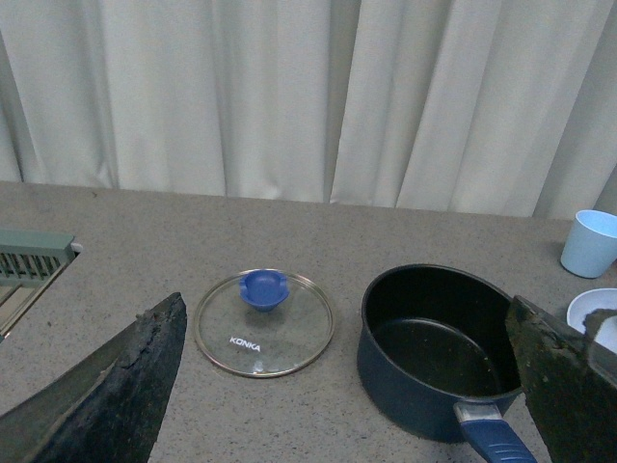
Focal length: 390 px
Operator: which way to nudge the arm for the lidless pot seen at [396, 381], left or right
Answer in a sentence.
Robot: To center on the lidless pot seen at [396, 381], the arm must translate right.
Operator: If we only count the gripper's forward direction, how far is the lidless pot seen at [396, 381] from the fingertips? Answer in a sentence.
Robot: The fingertips would draw even with the lidless pot seen at [396, 381] after a forward move of 0.148 meters.
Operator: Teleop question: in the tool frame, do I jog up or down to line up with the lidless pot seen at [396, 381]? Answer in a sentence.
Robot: In the gripper's own frame, pointing straight at the lidless pot seen at [396, 381] requires the gripper to move down.
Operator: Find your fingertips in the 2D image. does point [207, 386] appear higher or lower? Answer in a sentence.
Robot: In the 2D image, point [207, 386] appears lower than the fingertips.
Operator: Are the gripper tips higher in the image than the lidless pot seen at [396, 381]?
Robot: Yes.
